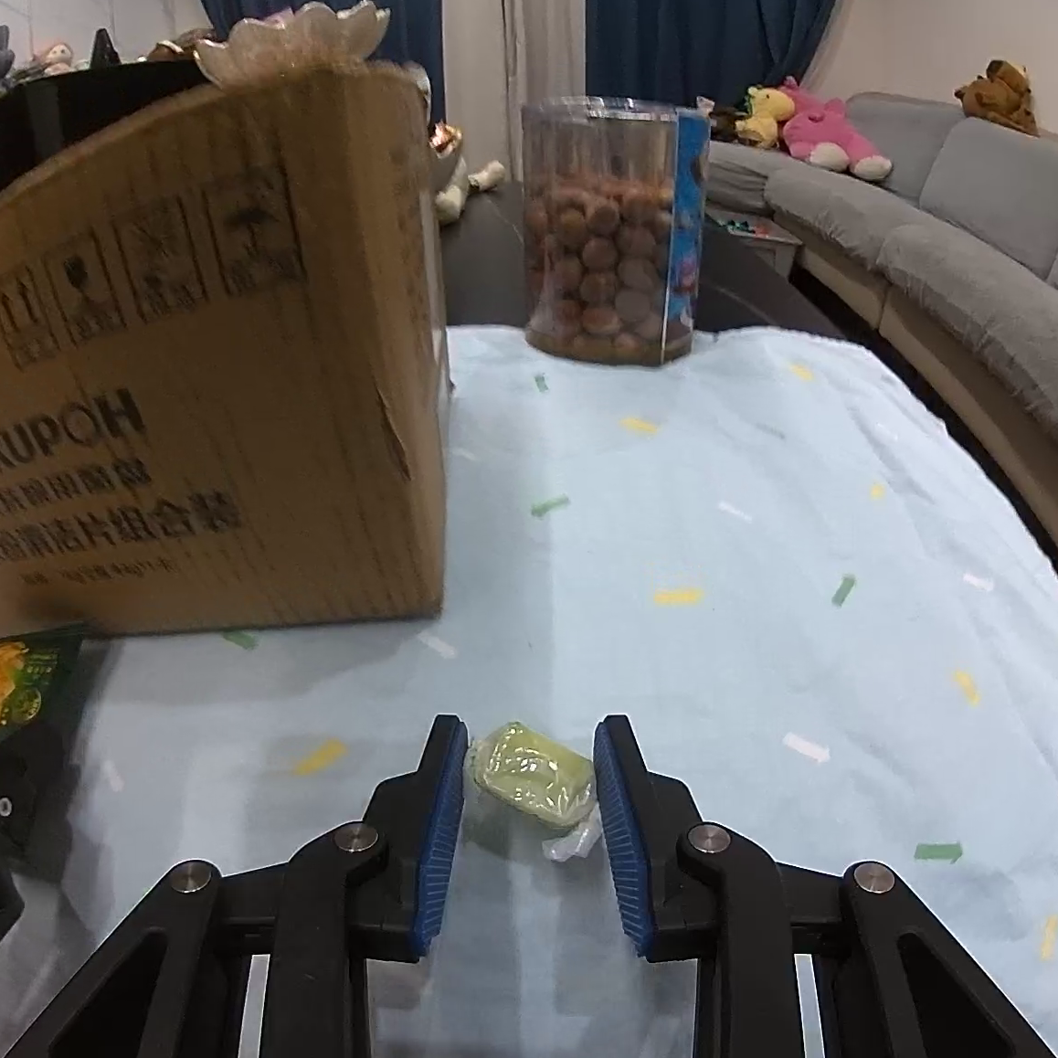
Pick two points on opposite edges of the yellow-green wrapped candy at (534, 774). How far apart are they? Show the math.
Physical size ≈ 1.8 cm
Edge pixels: (516, 809), (553, 740)
Size in pixels = √((553 - 516)² + (809 - 740)²) = 78 px
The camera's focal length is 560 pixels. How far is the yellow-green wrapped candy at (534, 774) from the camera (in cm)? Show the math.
Depth = focal length · physical size / size in pixels = 560 · 1.8 / 78 = 12.9 cm
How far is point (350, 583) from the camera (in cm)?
15.6
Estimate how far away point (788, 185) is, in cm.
116.6
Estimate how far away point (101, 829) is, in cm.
12.2
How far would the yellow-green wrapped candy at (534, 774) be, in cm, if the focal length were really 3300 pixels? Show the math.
Depth = focal length · physical size / size in pixels = 3300 · 1.8 / 78 = 76.2 cm
